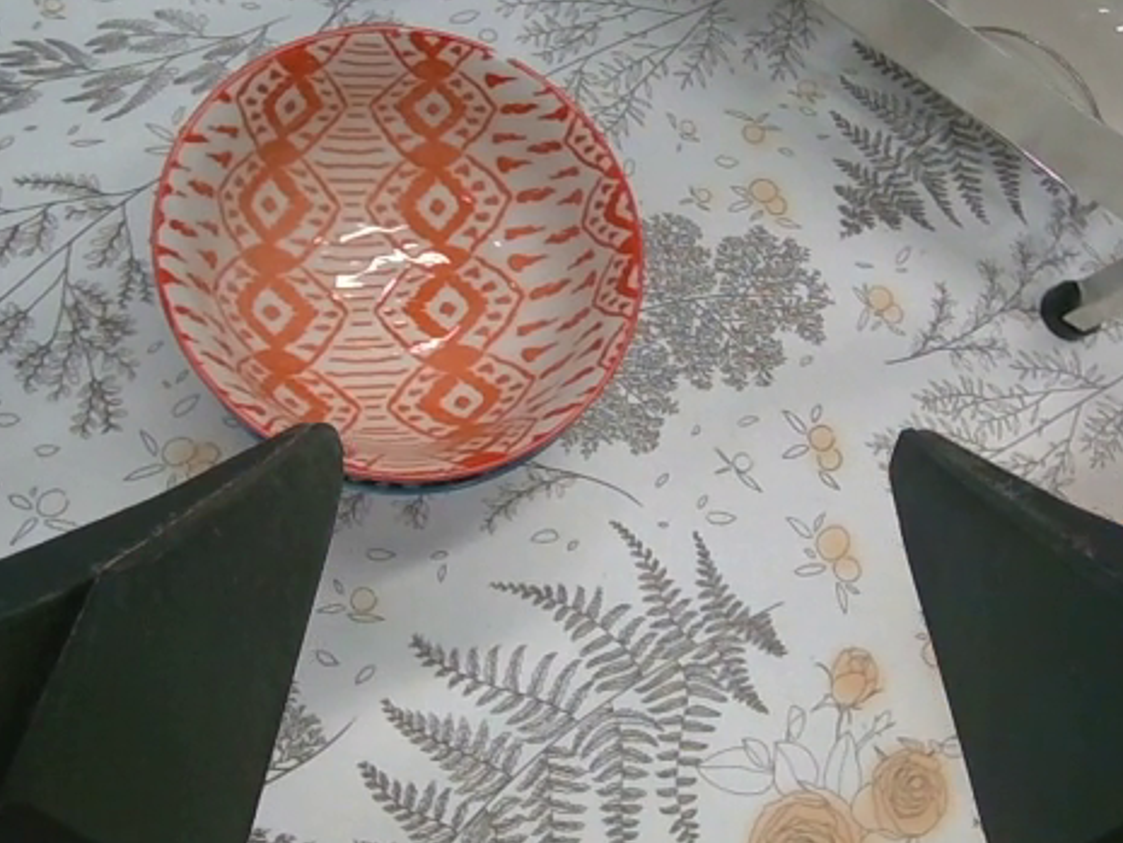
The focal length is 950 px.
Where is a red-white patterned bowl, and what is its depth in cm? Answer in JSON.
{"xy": [397, 230], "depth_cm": 27.7}
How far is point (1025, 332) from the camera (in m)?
0.368
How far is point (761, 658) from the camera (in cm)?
30.8
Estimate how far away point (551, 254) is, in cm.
27.5
